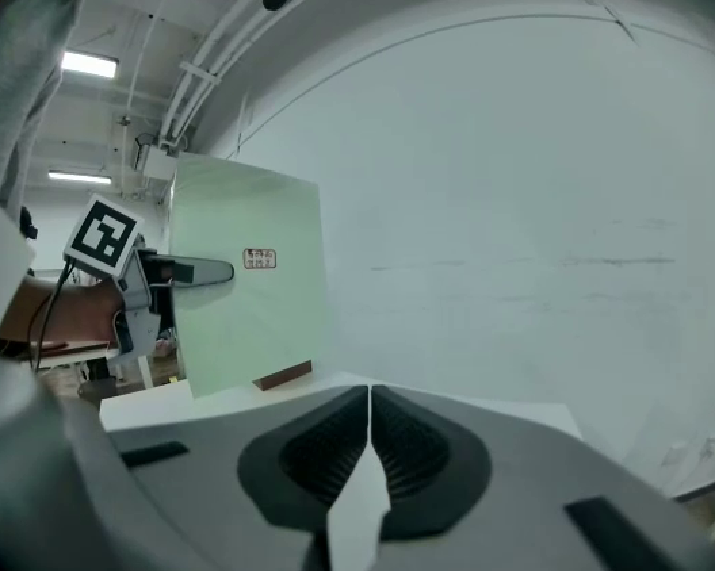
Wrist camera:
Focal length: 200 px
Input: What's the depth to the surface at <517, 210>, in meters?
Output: ~0.468 meters
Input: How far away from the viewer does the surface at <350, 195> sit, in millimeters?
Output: ~781 millimeters
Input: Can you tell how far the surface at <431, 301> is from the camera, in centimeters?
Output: ~62.2 centimeters
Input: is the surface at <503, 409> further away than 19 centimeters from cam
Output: Yes
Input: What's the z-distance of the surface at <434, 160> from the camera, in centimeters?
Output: ~59.2 centimeters
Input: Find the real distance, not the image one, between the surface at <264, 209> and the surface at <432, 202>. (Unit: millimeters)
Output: ~518 millimeters
